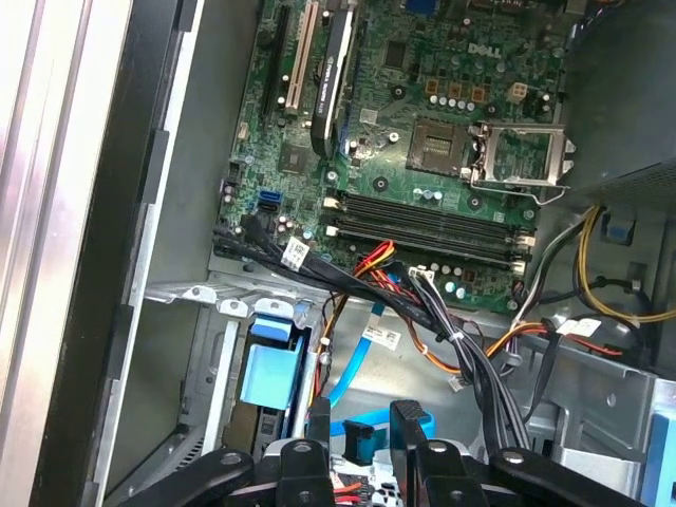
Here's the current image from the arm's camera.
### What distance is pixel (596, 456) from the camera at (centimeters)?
It's about 17.9 centimeters away.

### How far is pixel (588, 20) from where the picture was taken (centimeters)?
It's roughly 31.8 centimeters from the lens.

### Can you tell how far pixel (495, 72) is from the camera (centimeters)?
The depth is 32.9 centimeters.

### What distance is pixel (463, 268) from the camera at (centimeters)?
Somewhere near 32.4 centimeters.

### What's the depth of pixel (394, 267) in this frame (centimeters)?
Somewhere near 28.6 centimeters.

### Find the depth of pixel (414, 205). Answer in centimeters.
Looks like 32.0 centimeters.

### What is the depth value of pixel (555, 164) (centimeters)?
Roughly 30.3 centimeters from the viewpoint.

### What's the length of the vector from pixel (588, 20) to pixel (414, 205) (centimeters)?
Around 19.6 centimeters, point to point.

